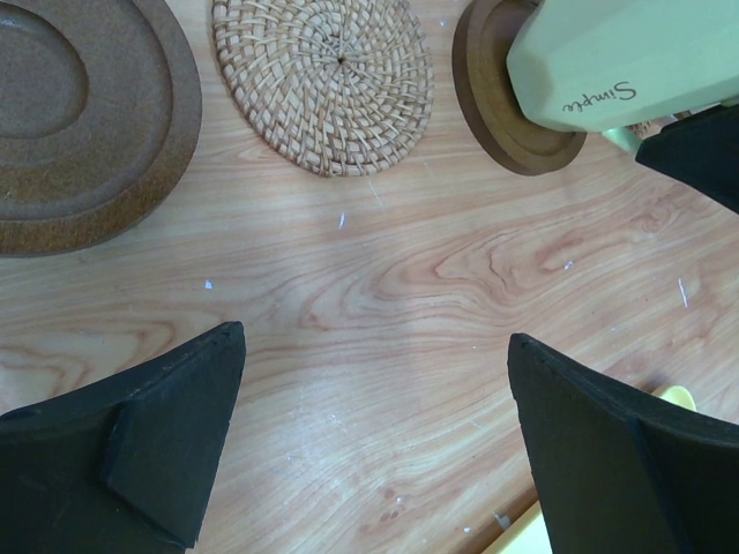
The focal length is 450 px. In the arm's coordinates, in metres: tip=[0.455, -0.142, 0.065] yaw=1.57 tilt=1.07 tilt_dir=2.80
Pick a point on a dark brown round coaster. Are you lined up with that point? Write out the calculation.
Dark brown round coaster: at (529, 149)
Spot straight below the gripper: (312, 333)
Error right in the image ≈ 0.125 m
Error up in the image ≈ 0.107 m
Image right, in the arm's axes = (cos(yaw), sin(yaw)) = (cos(1.57), sin(1.57)) = (0.001, 1.000)
Image up, in the arm's axes = (-sin(yaw), cos(yaw)) = (-1.000, 0.001)
Move = error right × image right + error up × image up = 0.125 × (0.001, 1.000) + 0.107 × (-1.000, 0.001) = (-0.107, 0.125) m
Target = tip + move = (0.455, -0.142) + (-0.107, 0.125) = (0.348, -0.017) m
Distance to move = √((-0.107)² + 0.125²) = 0.165 m
Lined up (within 0.02 m)? 0.165 ≥ 0.02, so no
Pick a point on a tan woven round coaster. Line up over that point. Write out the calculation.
Tan woven round coaster: at (329, 77)
Spot straight below the gripper: (312, 333)
Error right in the image ≈ -0.001 m
Error up in the image ≈ 0.110 m
Image right, in the arm's axes = (cos(yaw), sin(yaw)) = (cos(1.57), sin(1.57)) = (0.001, 1.000)
Image up, in the arm's axes = (-sin(yaw), cos(yaw)) = (-1.000, 0.001)
Move = error right × image right + error up × image up = -0.001 × (0.001, 1.000) + 0.110 × (-1.000, 0.001) = (-0.110, -0.001) m
Target = tip + move = (0.455, -0.142) + (-0.110, -0.001) = (0.345, -0.143) m
Distance to move = √((-0.110)² + (-0.001)²) = 0.110 m
Lined up before moving (within 0.02 m)? 0.110 ≥ 0.02, so no
